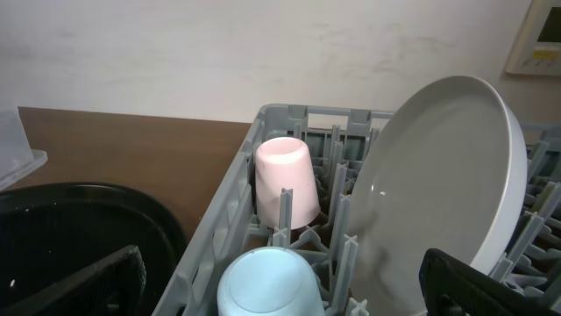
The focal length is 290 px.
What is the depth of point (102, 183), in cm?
38.7
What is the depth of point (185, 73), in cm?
60.4
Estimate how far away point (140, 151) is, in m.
0.52
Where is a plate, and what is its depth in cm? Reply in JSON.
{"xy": [439, 190], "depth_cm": 21.2}
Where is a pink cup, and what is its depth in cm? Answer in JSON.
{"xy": [283, 161], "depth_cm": 28.8}
